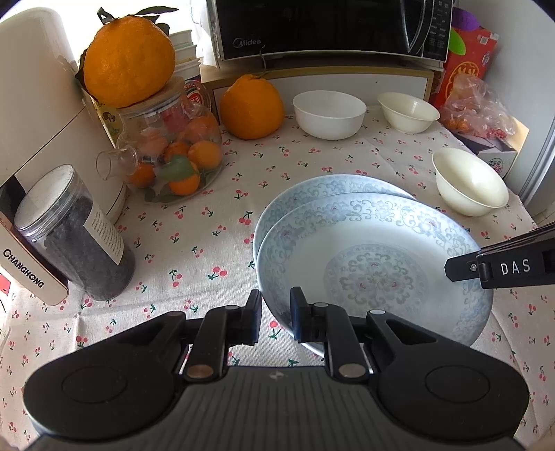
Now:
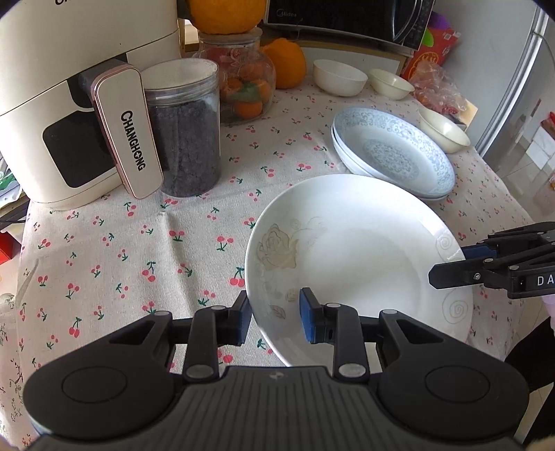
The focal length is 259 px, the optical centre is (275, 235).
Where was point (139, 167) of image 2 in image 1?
[39, 285]
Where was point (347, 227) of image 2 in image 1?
hidden
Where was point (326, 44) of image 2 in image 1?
[321, 69]
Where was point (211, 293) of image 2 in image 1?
hidden
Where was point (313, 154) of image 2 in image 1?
[240, 249]
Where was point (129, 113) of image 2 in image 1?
[8, 250]
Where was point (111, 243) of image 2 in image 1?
[47, 331]
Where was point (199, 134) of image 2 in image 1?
[75, 256]
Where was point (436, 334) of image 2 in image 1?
on the gripper
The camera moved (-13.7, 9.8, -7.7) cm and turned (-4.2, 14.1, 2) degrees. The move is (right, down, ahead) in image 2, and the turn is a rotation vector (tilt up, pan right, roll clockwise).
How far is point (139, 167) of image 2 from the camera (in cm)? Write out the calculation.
In image 1: (39, 285)
Lens distortion: too large to triangulate
Estimated depth ≈ 18.2 cm
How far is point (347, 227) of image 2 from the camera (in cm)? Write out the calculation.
In image 1: hidden, so can't triangulate
Estimated depth ≈ 20.3 cm
